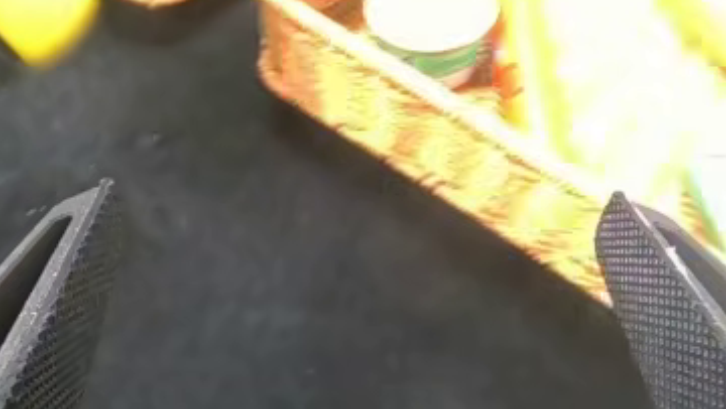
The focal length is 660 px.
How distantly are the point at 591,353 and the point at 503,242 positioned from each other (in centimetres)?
6.7

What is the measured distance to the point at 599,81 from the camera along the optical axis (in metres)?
0.394

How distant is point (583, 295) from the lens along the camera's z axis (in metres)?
0.318

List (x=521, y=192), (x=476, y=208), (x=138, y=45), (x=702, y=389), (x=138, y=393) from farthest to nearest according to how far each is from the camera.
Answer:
(x=138, y=45)
(x=476, y=208)
(x=521, y=192)
(x=138, y=393)
(x=702, y=389)

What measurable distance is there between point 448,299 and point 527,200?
58mm

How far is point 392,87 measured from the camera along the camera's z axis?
30.9cm

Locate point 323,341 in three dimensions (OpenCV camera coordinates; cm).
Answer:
(-1.8, 6.3, 29.9)

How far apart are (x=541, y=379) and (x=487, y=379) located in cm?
2.4

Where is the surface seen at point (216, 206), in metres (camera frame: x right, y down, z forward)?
(-0.076, 0.001, 0.335)

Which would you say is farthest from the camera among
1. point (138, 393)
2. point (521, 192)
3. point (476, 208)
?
point (476, 208)

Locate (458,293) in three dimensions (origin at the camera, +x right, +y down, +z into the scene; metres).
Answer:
(0.045, 0.043, 0.316)

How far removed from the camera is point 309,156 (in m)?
0.355

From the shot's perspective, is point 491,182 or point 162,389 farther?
point 491,182

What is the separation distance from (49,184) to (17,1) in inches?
5.06

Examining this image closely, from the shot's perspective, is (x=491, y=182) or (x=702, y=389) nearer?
(x=702, y=389)

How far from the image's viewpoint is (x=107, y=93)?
371 millimetres

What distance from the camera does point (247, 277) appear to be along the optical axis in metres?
0.315

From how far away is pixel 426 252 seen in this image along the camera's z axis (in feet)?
1.072

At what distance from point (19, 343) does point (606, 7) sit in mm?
421

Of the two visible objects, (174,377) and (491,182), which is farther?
(491,182)

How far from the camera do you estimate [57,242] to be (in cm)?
10.5

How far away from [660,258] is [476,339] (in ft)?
0.656

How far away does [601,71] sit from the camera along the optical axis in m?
0.398
